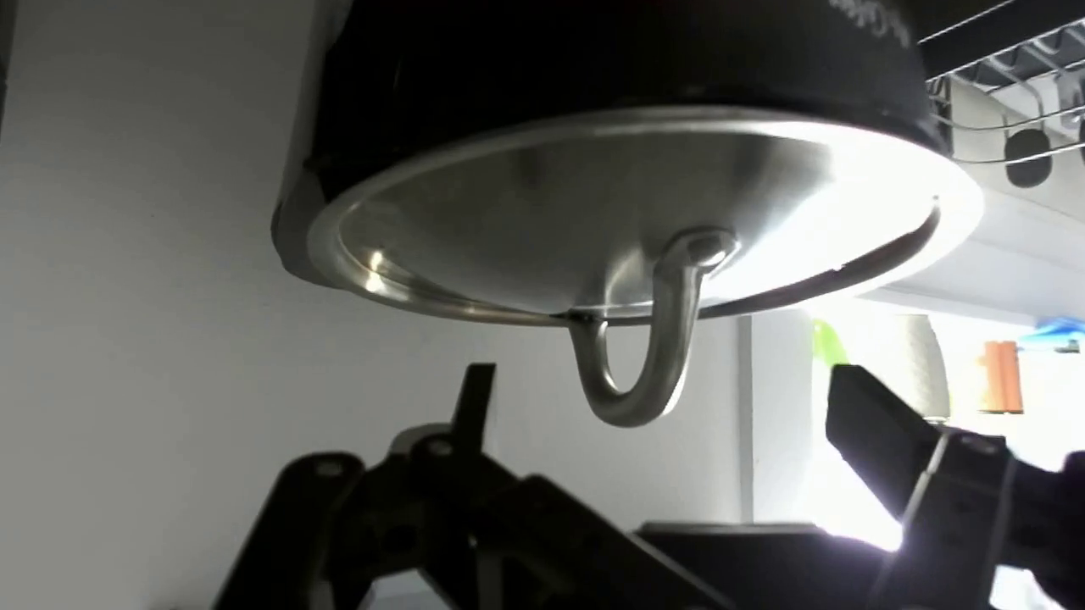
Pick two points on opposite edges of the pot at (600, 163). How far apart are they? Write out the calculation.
Real size ≈ 18.4 cm
Opposite edges: (276, 213), (978, 213)
Size in pixels = 978 - 276 = 702 px
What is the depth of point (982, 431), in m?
0.68
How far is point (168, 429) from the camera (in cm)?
31.8
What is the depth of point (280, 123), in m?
0.35
